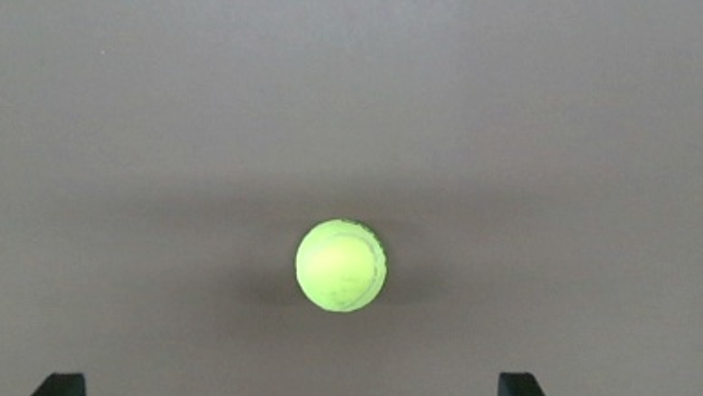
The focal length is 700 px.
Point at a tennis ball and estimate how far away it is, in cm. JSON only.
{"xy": [342, 267], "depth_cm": 49.2}
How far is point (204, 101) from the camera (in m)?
0.532
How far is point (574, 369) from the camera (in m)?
0.551
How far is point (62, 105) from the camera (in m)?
0.532
